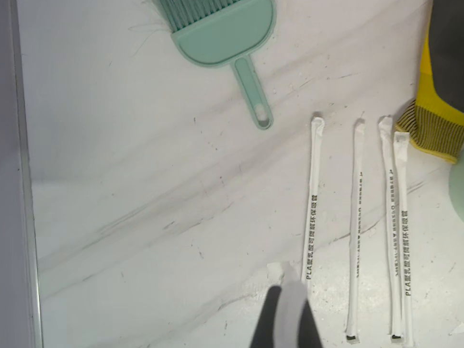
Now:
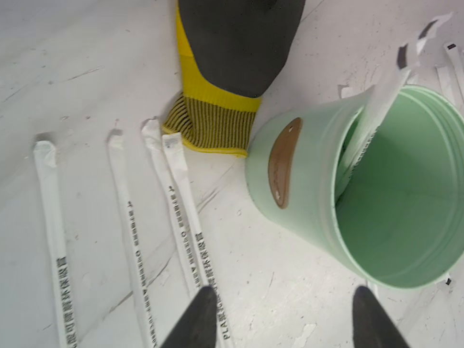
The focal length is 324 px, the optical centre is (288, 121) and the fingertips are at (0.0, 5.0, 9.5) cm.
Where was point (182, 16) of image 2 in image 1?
[429, 42]
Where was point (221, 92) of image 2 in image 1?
[447, 107]
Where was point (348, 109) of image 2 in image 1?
out of view
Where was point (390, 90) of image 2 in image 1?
out of view
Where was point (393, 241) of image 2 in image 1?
out of view
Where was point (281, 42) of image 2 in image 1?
out of view
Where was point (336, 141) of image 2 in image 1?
out of view
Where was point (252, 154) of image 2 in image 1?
[461, 163]
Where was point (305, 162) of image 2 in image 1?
out of view
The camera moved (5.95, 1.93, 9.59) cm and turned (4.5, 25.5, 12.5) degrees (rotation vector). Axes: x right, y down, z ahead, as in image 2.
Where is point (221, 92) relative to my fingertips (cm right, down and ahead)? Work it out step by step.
Match in image 1: (447, 107)
Lens distortion: small
With the camera's turn undone = (447, 107) rotated by (-4.5, -25.5, -12.5) degrees = (289, 117)
Disparity in x = 289 - 221 = 68 px
Pixels from centre = 289 - 288 = 1 px
Depth = (focal length · move right - pixels from centre · move ahead) / disparity = (324 · 5.95 - 1 · 9.59) / 68 = (1927.8 - 9.59) / 68 = 1918.21 / 68 = 28.2 cm
Right of the camera = (x - centre x) · depth / focal length = (221 - 288) · 28.2 / 324 = -5.8 cm
Down from the camera = (y - centre y) · depth / focal length = (92 - 121) · 28.2 / 324 = -2.5 cm
Offset = (right, down, depth) - fingertips = (-5.8, -2.5, 28.2) - (0.0, 5.0, 9.5) = (-5.8, -7.5, 18.7) cm
Between the fingers? no
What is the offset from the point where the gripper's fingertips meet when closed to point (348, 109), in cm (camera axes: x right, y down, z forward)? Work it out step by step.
Match in image 1: out of view, so can't triangulate
Estimated depth ≈ 17.2 cm
Right of the camera = (x - centre x) · depth / focal length = (348 - 288) · 17.2 / 324 = 3.2 cm
Down from the camera = (y - centre y) · depth / focal length = (109 - 121) · 17.2 / 324 = -0.6 cm
Offset = (right, down, depth) - fingertips = (3.2, -0.6, 17.2) - (0.0, 5.0, 9.5) = (3.2, -5.6, 7.7) cm
Between the fingers? no
